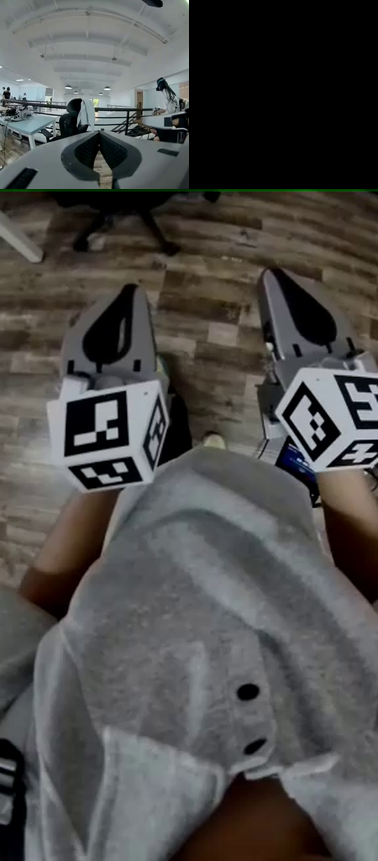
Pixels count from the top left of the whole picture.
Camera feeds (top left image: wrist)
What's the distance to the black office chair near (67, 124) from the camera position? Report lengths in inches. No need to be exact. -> 25 inches.
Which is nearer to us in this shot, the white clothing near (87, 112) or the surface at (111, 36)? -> The white clothing near (87, 112).
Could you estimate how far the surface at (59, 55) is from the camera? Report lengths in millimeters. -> 3738 millimeters.
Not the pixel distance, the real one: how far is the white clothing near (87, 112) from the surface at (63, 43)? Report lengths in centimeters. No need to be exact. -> 385 centimeters.
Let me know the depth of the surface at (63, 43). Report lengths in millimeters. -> 2788 millimeters.
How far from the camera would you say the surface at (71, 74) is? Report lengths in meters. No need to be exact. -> 5.73 meters.
